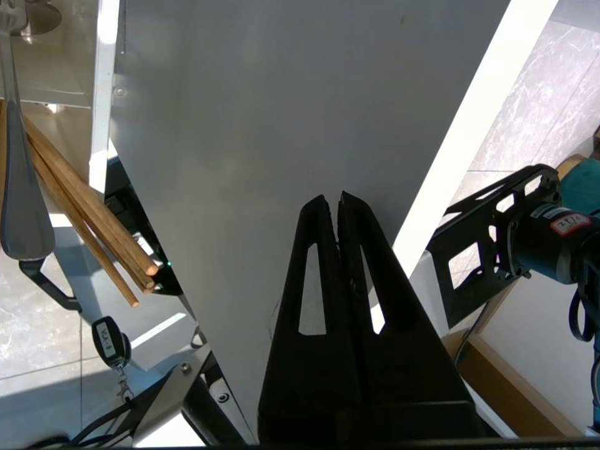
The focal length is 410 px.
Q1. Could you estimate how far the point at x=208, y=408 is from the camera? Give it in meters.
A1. 0.380 meters.

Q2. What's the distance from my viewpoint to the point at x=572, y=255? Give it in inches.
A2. 15.6 inches.

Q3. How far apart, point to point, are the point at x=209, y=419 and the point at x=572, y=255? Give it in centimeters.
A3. 38.6 centimeters.

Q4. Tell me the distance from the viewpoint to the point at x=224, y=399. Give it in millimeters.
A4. 392 millimeters.

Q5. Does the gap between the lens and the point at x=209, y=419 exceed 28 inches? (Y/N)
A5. N.

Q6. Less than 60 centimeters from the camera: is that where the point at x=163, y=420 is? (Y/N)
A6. Y.

